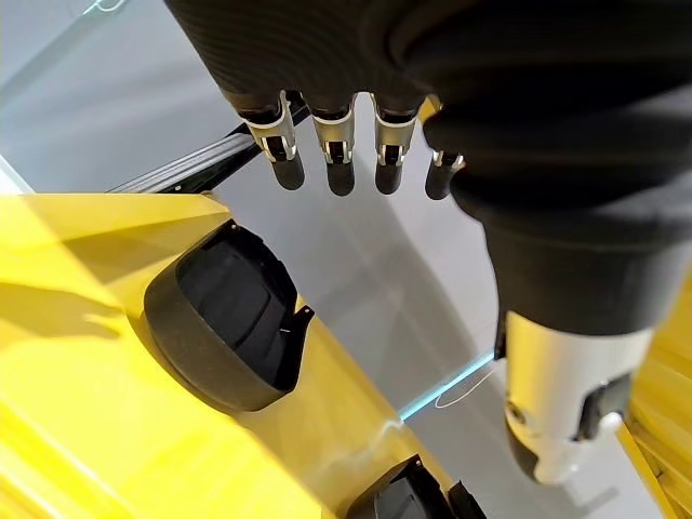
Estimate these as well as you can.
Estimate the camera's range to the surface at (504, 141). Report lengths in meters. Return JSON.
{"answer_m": 0.050}
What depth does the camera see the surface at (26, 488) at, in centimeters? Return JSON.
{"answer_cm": 14.4}
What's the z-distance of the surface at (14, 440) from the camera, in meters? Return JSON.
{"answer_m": 0.150}
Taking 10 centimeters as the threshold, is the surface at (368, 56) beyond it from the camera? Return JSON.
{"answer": false}
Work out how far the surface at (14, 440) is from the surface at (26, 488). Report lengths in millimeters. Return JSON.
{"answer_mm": 22}
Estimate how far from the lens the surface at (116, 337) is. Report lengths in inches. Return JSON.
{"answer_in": 9.3}
